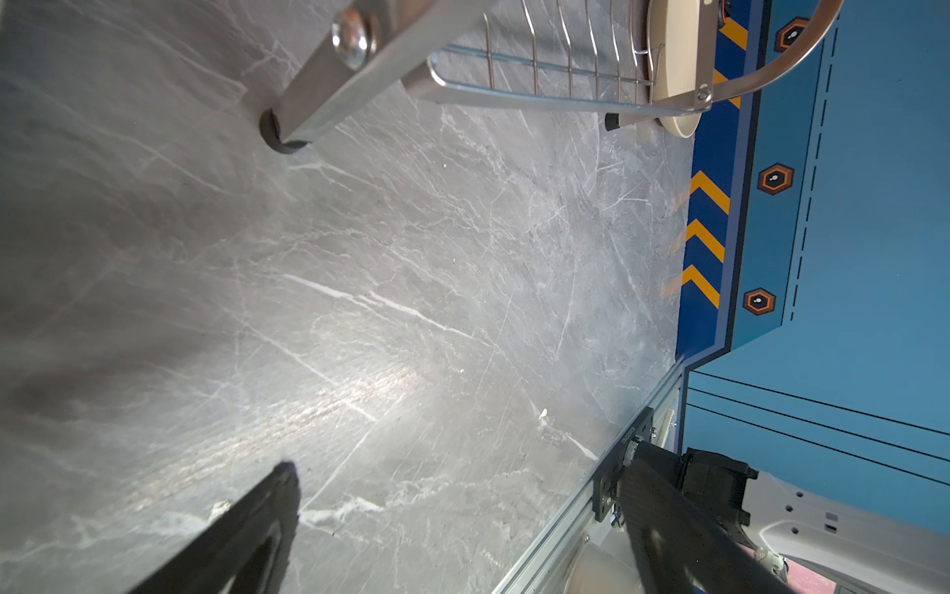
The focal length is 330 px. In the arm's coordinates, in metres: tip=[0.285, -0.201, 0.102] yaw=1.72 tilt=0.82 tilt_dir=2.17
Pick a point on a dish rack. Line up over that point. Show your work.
Dish rack: at (579, 50)
Going straight down, the gripper lands at: (325, 385)
Gap right in the image: about 0.224 m
Gap up in the image: about 0.211 m
Image right, in the arm's axes = (cos(yaw), sin(yaw)) = (cos(1.72), sin(1.72)) = (-0.149, 0.989)
Image up, in the arm's axes = (-sin(yaw), cos(yaw)) = (-0.989, -0.149)
Move = gap right * image right + gap up * image up = 0.224 * (-0.149, 0.989) + 0.211 * (-0.989, -0.149) = (-0.242, 0.190) m
Goal = tip + move = (0.285, -0.201) + (-0.242, 0.190) = (0.043, -0.011) m
Length of the move = sqrt((-0.242)^2 + 0.190^2) = 0.308 m
Lined up to begin with (within 0.02 m)? 0.308 >= 0.02, so no
